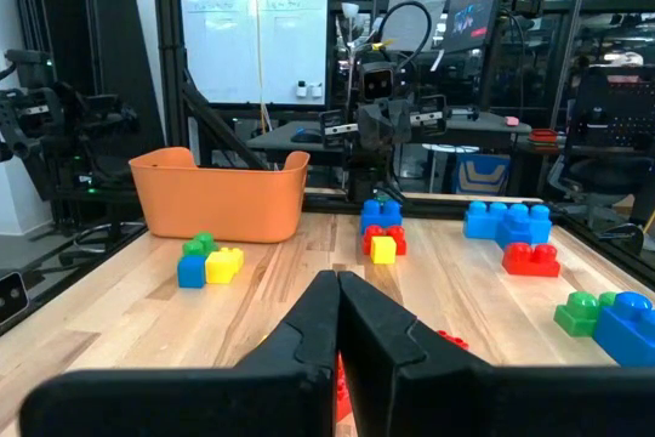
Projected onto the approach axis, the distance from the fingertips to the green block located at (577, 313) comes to 25 cm.
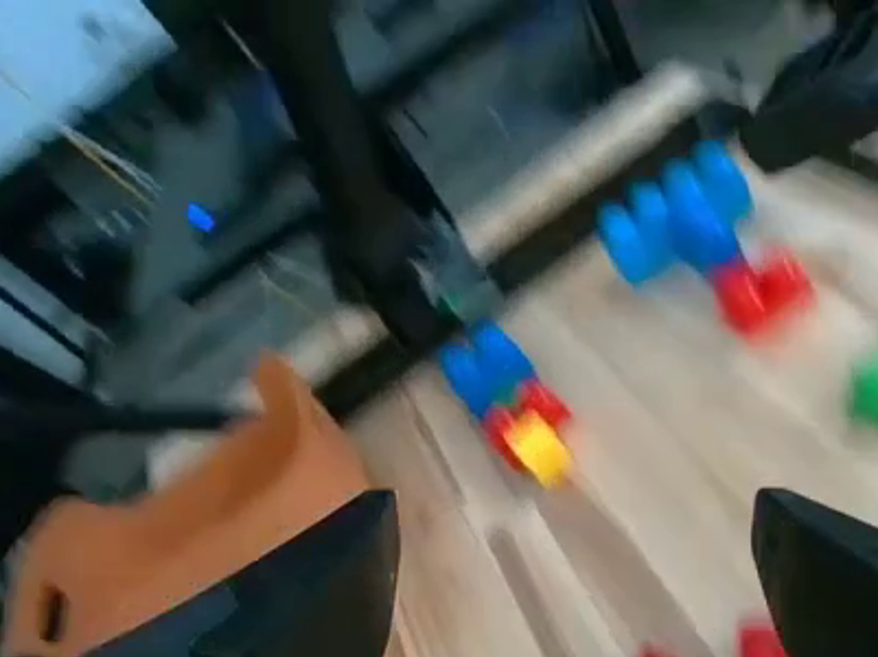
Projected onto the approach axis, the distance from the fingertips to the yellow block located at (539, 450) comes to 38 cm.
